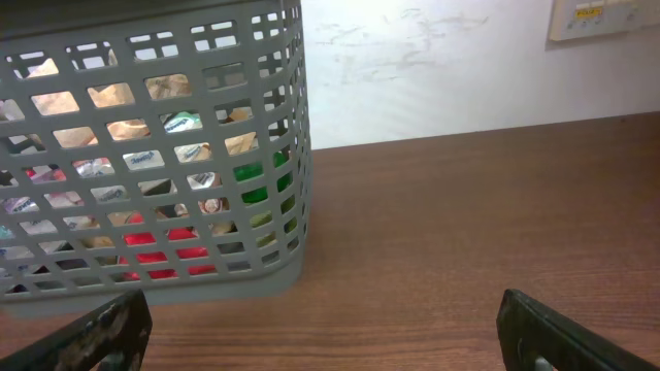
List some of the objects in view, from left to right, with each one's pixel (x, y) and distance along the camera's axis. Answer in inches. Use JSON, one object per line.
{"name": "brown paper bag", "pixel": [52, 103], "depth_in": 8.3}
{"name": "brown paper bag", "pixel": [114, 94], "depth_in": 8.2}
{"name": "gray plastic basket", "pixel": [162, 150], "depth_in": 8.6}
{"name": "red plastic package", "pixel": [180, 233], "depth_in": 10.9}
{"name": "brown paper bag", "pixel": [236, 145], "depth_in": 9.5}
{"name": "green plastic bottle", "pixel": [245, 172], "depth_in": 10.0}

